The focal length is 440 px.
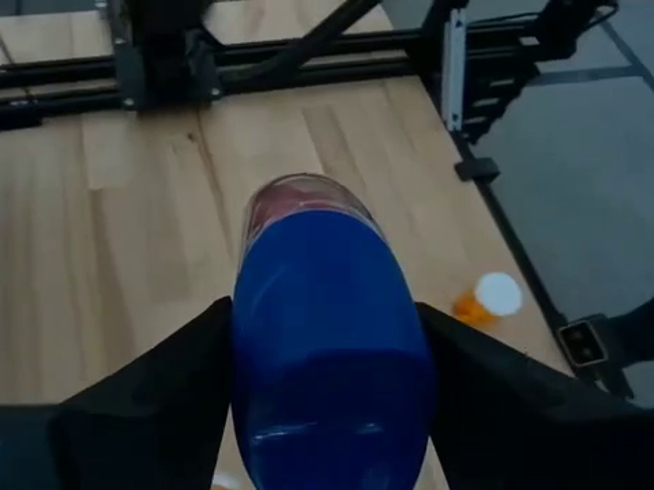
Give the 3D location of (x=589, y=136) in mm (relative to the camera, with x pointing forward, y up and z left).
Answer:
(1952, 456, -1096)

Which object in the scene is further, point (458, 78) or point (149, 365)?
point (458, 78)

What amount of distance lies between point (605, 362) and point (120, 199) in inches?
21.63

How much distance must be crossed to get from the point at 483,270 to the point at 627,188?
65.84 inches

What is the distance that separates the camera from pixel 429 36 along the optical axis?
2.068ft

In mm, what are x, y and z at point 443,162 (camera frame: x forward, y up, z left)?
(609, 111, -154)

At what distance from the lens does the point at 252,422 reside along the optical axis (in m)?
0.08

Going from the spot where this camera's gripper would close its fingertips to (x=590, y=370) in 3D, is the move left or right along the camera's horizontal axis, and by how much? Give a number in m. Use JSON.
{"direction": "right", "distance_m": 0.282}

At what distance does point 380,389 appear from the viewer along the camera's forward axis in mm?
80

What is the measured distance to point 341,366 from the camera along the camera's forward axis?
0.08 meters

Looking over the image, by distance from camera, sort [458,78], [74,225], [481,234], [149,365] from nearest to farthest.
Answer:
[149,365] < [74,225] < [481,234] < [458,78]

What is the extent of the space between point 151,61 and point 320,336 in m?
0.52

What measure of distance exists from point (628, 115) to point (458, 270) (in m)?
2.01

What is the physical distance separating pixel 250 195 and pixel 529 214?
1444 millimetres

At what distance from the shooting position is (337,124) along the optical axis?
601mm

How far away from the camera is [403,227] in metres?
0.55

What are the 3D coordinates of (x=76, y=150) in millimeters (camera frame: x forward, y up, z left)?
(501, 113, 299)

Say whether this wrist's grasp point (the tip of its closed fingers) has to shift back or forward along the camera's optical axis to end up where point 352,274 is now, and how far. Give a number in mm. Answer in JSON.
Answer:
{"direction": "back", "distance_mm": 22}

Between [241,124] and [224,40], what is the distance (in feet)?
0.50

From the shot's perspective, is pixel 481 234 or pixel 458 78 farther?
pixel 458 78

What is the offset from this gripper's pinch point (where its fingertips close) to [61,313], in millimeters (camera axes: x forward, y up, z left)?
(307, -49, 265)

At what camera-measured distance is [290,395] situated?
0.259 ft

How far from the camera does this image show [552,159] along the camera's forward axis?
1847 millimetres

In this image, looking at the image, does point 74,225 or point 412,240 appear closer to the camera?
point 74,225

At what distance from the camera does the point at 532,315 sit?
0.53 metres

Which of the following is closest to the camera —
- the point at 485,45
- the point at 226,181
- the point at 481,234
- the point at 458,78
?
the point at 226,181

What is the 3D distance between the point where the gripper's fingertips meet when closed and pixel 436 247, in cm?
45.7
